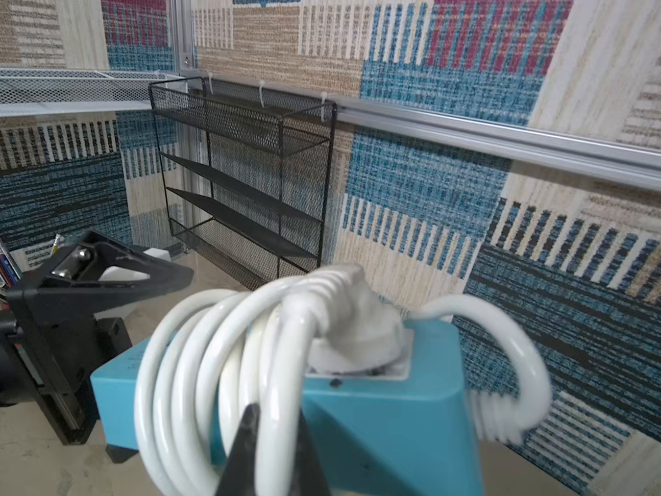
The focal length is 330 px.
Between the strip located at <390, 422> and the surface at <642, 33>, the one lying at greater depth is the surface at <642, 33>.
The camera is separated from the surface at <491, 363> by 53 centimeters.
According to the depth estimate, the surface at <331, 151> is 52 centimeters from the camera.
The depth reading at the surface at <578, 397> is 48 centimeters.
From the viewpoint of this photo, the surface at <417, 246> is 54 centimeters away.
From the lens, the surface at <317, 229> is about 62 centimeters away.
